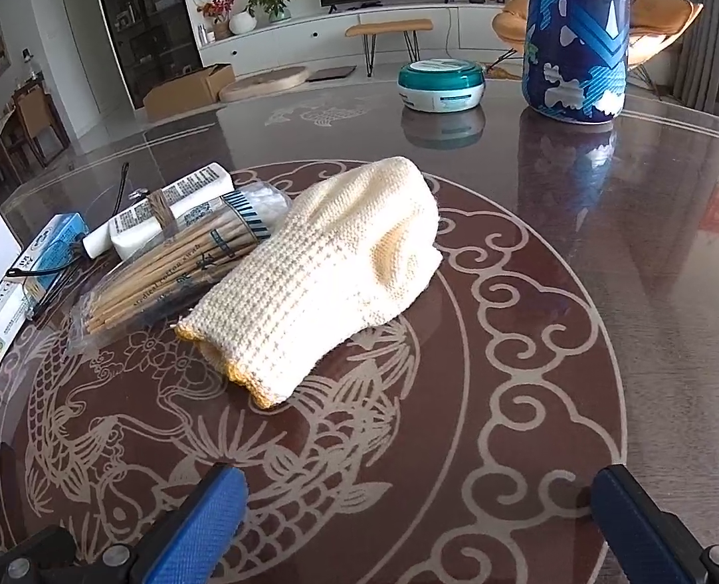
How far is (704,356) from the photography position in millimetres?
119

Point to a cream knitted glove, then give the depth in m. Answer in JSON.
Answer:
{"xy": [323, 278], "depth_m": 0.136}

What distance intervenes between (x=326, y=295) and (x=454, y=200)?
0.364 ft

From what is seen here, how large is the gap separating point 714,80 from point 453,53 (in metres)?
1.56

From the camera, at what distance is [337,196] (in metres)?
0.15

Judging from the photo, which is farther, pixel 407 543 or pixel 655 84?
pixel 655 84

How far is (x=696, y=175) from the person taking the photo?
0.702 feet

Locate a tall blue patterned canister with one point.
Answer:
(579, 6)

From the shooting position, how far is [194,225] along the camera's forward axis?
0.636 ft

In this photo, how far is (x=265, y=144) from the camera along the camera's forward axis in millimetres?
319

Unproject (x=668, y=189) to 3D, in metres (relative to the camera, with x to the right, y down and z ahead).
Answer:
(0.194, -0.075, 0.203)

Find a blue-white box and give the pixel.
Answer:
[20, 292]

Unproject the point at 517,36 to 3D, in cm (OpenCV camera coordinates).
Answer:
(60.4, -110.5, 138.9)

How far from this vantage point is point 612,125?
10.84 inches

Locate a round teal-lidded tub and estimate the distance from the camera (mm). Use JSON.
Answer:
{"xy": [442, 82], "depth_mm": 291}

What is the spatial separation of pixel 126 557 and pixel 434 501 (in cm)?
8.6

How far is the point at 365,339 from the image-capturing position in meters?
0.15

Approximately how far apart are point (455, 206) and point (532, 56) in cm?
17.1

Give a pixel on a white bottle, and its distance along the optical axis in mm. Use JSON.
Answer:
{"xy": [157, 218], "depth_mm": 228}

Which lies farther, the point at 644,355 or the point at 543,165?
the point at 543,165

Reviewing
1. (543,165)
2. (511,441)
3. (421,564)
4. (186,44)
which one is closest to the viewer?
(421,564)

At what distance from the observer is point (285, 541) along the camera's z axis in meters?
0.10
